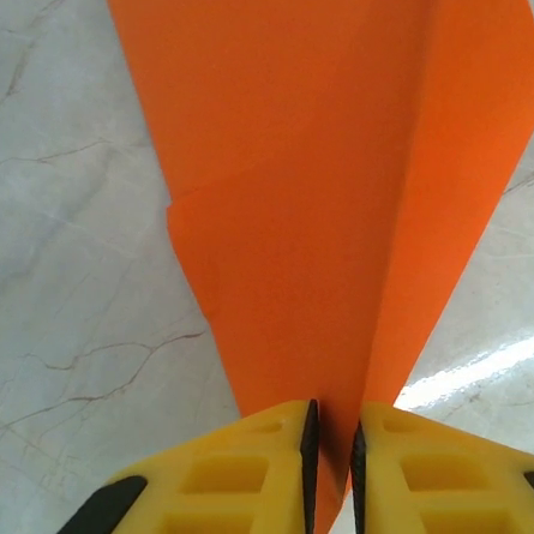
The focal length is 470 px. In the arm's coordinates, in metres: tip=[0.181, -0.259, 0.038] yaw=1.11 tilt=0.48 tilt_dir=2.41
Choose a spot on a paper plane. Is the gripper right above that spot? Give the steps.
Paper plane: pixel (336, 174)
Spot straight below the gripper: (319, 390)
Error right in the picture ~ 0.005 m
Error up in the picture ~ 0.054 m
Picture right, in the arm's axes = (cos(yaw), sin(yaw)) = (cos(1.11), sin(1.11)) = (0.445, 0.896)
Picture up, in the arm's axes = (-sin(yaw), cos(yaw)) = (-0.896, 0.445)
Move = error right * picture right + error up * picture up = 0.005 * (0.445, 0.896) + 0.054 * (-0.896, 0.445) = (-0.046, 0.029) m
Target = tip + move = (0.181, -0.259) + (-0.046, 0.029) = (0.135, -0.230) m
Length of the move = sqrt((-0.046)**2 + 0.029**2) = 0.054 m
Lined up (within 0.02 m)? 0.054 >= 0.02, so no
